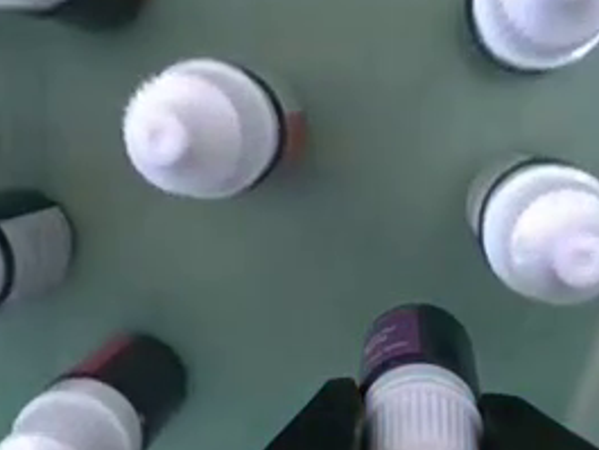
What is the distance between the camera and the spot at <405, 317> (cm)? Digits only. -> 12.2
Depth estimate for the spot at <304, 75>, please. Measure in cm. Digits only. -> 12.8
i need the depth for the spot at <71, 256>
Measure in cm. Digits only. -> 13.8
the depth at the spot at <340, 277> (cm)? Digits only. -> 13.2
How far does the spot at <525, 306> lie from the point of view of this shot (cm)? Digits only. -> 12.8
